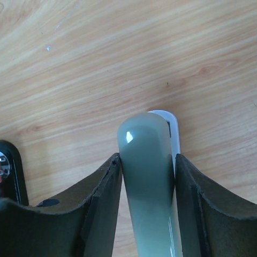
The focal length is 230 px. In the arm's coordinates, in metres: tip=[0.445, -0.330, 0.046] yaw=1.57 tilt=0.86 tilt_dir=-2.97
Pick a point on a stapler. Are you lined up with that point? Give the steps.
Stapler: pixel (148, 176)
Going straight down, the gripper lands at: (148, 157)
Offset right in the image ≈ 0.005 m
Offset up in the image ≈ -0.007 m
Image right, in the arm's axes = (cos(yaw), sin(yaw)) = (cos(1.57), sin(1.57)) = (0.001, 1.000)
Image up, in the arm's axes = (-sin(yaw), cos(yaw)) = (-1.000, 0.001)
Move = offset right × image right + offset up × image up = 0.005 × (0.001, 1.000) + (-0.007) × (-1.000, 0.001) = (0.007, 0.005) m
Goal = tip + move = (0.445, -0.330) + (0.007, 0.005) = (0.452, -0.325) m
Distance to move = √(0.007² + 0.005²) = 0.009 m
Lined up (within 0.02 m)? 0.009 < 0.02, so yes
